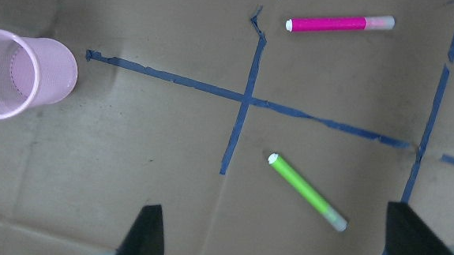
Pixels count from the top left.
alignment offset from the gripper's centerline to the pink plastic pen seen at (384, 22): Right: 6.3 inches / up: 4.0 inches.
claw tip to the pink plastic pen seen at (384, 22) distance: 14.2 inches.
